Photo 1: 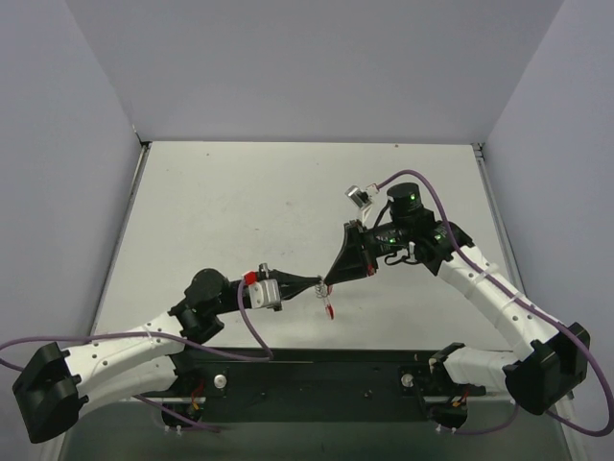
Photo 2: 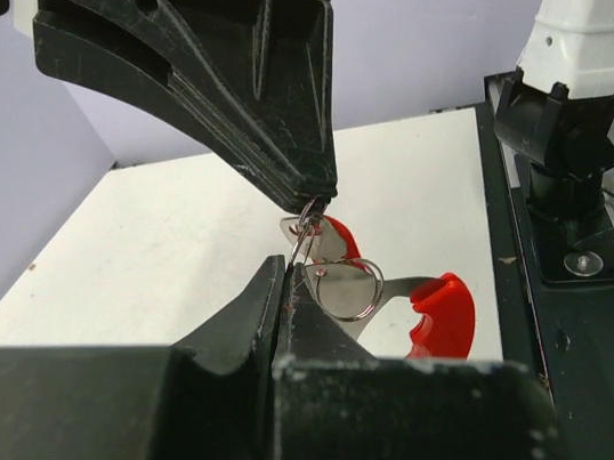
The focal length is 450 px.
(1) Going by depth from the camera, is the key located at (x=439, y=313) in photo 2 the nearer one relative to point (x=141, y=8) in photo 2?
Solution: No
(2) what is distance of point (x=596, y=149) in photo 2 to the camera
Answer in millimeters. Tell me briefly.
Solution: Around 368 mm.
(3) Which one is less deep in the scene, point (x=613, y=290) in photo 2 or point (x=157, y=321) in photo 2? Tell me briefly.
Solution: Point (x=613, y=290) in photo 2 is in front.
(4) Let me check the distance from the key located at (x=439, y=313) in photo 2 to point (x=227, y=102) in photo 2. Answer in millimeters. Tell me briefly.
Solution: Just about 105 mm.
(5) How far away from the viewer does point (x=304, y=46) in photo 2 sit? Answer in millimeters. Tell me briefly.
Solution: Estimated at 154 mm.
